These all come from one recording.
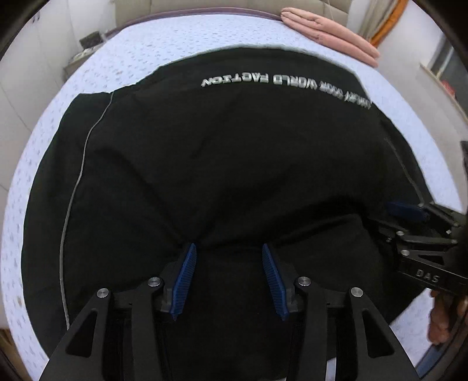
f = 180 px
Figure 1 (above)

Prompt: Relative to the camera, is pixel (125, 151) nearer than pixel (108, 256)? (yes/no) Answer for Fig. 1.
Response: No.

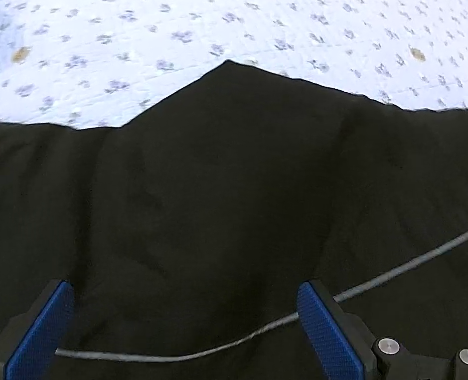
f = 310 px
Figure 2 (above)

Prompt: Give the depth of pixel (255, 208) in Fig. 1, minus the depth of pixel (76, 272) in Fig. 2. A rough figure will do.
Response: -3 cm.

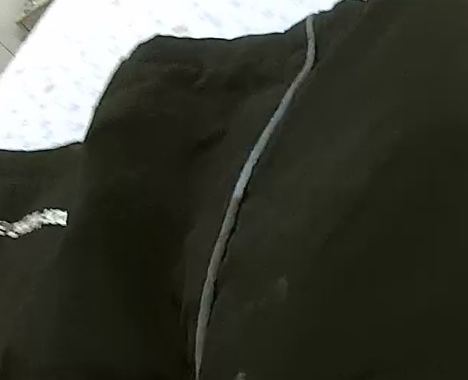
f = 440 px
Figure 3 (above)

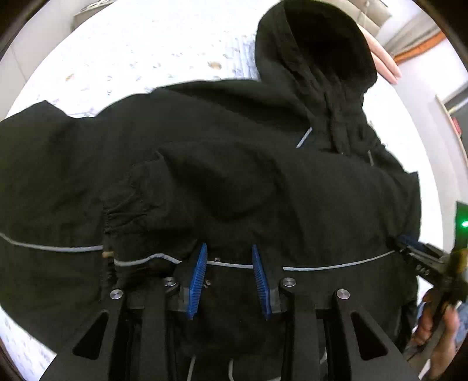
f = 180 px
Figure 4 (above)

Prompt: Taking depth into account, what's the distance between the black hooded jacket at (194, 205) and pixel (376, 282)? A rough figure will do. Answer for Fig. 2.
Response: Approximately 11 cm.

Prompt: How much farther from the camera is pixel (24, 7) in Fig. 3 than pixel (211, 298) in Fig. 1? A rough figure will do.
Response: 177 cm.

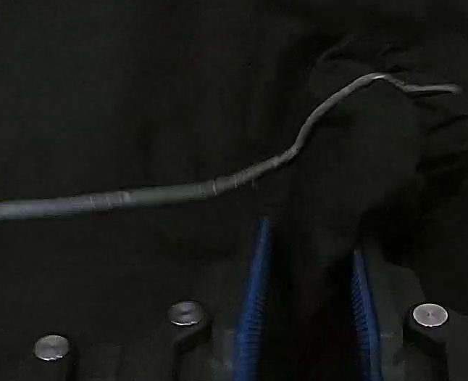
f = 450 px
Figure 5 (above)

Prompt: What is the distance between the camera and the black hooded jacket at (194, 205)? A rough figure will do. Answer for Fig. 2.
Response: Approximately 16 cm.

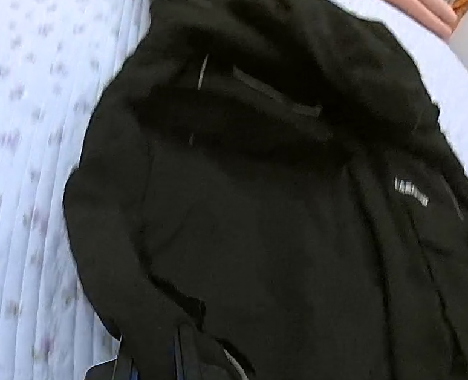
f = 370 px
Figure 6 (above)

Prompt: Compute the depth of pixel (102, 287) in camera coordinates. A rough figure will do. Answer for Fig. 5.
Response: Approximately 15 cm.

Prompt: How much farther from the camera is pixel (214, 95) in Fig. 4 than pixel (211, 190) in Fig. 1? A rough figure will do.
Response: 5 cm.

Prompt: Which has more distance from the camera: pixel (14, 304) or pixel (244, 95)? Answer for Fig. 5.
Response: Pixel (244, 95).

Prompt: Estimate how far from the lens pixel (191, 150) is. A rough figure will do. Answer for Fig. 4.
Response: Approximately 11 cm.

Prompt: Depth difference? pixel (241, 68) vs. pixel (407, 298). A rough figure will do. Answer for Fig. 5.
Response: Approximately 8 cm.

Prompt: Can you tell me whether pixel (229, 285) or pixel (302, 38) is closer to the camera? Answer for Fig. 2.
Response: Pixel (229, 285).

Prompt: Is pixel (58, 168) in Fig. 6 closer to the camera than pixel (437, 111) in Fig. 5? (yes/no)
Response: No.

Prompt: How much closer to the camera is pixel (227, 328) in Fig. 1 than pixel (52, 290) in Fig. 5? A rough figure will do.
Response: 6 cm.

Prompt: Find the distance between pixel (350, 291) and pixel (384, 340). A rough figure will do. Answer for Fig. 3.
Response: Approximately 1 cm.

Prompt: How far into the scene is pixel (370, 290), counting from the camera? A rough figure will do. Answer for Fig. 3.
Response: Approximately 7 cm.

